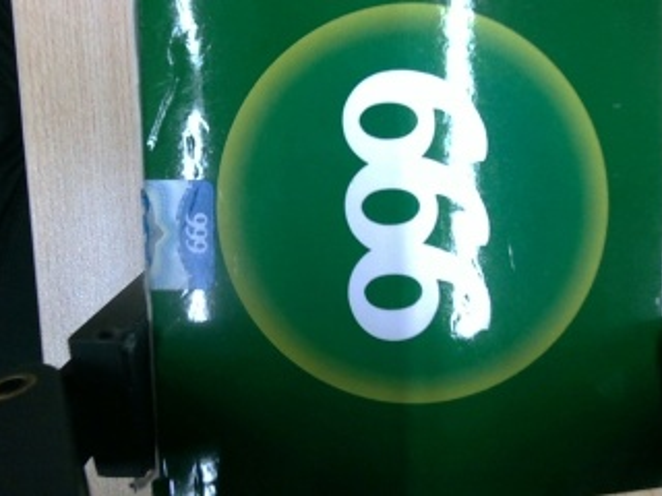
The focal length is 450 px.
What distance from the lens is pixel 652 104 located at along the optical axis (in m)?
0.055

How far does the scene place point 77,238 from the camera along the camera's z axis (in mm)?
138

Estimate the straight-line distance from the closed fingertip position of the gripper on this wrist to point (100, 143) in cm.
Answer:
9.4

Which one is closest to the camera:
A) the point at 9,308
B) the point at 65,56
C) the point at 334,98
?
the point at 334,98

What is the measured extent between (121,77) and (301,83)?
10.3cm

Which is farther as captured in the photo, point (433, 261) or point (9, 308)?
point (9, 308)

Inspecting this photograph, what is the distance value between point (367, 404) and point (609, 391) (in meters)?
0.033

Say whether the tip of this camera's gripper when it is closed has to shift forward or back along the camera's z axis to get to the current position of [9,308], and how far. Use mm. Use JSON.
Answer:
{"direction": "forward", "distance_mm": 121}

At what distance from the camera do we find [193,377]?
60 millimetres

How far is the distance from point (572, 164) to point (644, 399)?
3.4cm

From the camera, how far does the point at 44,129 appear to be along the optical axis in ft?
0.447

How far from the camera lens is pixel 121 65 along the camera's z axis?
135mm

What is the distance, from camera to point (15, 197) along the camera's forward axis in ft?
0.797

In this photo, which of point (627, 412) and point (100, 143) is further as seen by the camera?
point (100, 143)

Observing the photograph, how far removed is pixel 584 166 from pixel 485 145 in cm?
1.3

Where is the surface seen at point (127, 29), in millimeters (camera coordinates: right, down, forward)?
(-60, -64, 134)

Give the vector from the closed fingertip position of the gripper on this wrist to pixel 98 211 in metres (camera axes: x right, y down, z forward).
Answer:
(-0.084, -0.017, 0.025)

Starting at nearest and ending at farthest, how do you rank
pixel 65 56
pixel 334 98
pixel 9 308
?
pixel 334 98 → pixel 65 56 → pixel 9 308

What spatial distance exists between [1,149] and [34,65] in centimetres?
14.1

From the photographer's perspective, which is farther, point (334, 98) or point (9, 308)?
point (9, 308)

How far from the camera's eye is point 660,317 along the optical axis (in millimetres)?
58

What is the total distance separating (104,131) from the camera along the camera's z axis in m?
0.136

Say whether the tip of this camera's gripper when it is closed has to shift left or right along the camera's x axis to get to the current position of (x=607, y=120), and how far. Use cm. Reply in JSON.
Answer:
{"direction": "right", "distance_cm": 2.0}

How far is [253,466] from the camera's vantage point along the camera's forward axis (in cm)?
6.0

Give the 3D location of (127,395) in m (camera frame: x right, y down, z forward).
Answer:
(-0.028, 0.020, 0.063)

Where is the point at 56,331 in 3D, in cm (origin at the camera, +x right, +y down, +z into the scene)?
(-8.2, 2.5, 13.9)
